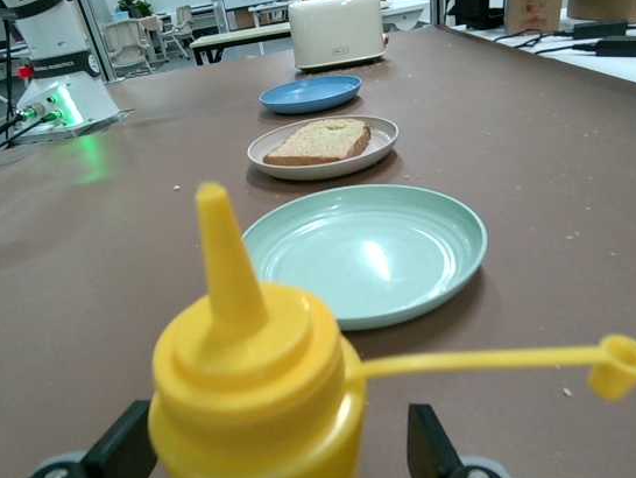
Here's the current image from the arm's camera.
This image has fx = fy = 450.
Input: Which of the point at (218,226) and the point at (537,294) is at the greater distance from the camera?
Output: The point at (537,294).
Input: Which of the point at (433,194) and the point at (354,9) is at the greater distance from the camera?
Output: The point at (354,9).
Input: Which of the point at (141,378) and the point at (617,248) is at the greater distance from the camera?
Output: The point at (617,248).
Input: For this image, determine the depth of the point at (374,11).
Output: 43.9 inches.
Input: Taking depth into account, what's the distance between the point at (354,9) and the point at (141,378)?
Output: 41.8 inches.
